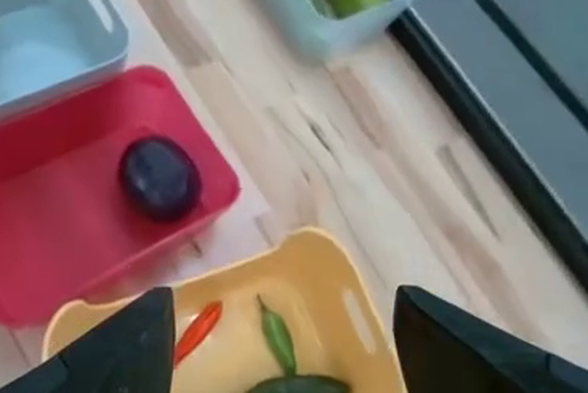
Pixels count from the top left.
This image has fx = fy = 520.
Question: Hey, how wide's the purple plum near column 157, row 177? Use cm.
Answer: 6.4

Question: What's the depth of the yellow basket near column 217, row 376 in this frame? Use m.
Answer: 0.378

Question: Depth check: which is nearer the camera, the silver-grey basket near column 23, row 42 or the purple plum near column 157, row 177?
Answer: purple plum

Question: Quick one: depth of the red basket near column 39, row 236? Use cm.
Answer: 38.9

